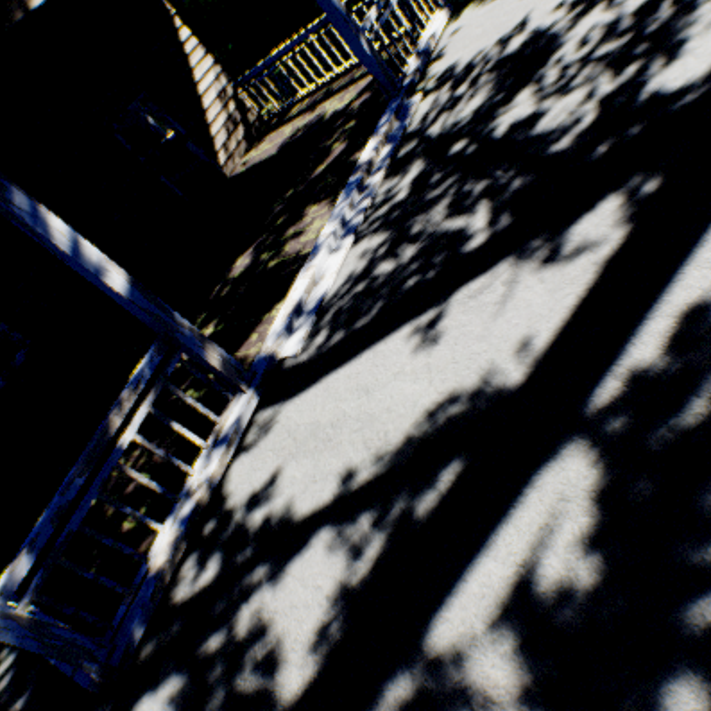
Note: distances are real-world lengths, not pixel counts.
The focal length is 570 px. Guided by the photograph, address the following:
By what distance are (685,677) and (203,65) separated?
12615 millimetres

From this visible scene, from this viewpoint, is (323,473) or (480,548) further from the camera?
(323,473)

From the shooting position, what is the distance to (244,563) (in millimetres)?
4491

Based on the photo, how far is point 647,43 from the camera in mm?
5167

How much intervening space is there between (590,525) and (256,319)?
14.9 feet

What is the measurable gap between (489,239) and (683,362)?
214cm

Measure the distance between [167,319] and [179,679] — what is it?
2772 mm

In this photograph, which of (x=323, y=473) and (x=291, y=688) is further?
(x=323, y=473)

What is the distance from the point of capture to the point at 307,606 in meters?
3.86

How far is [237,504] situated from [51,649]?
1.61m

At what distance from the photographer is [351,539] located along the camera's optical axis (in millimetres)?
3947

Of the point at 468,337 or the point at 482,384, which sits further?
the point at 468,337

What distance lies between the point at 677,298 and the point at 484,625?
2159mm

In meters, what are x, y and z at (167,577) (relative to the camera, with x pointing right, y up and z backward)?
(-1.53, -1.78, -4.79)

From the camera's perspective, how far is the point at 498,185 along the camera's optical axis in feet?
17.5

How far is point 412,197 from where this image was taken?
20.6 ft

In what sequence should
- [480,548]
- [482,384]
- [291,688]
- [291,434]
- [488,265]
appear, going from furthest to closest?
[291,434]
[488,265]
[482,384]
[291,688]
[480,548]

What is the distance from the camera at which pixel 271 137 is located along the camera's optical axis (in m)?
11.5

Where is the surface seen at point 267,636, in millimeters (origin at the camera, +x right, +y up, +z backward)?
(-583, -1826, -3925)

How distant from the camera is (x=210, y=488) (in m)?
5.14

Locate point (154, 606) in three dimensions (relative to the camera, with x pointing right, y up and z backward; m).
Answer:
(-1.60, -1.96, -4.70)

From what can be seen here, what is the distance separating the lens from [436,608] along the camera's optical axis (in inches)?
129

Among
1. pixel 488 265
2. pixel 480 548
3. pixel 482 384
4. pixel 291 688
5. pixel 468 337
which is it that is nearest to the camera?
pixel 480 548
